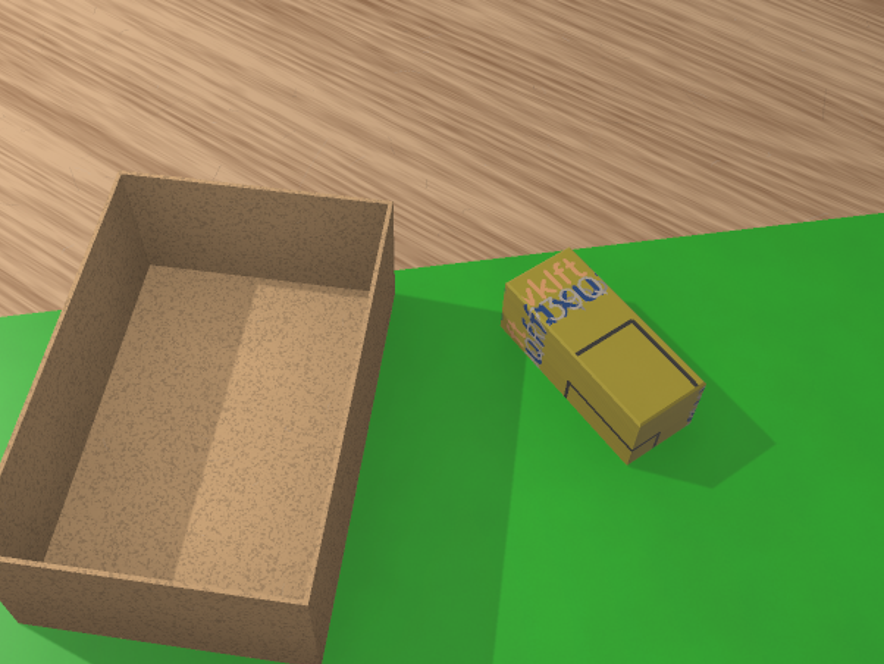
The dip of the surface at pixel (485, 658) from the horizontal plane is 0°.
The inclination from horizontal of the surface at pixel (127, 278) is 90°.
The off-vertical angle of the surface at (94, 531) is 90°.
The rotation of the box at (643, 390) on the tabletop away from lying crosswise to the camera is 54°.
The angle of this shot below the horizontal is 55°.
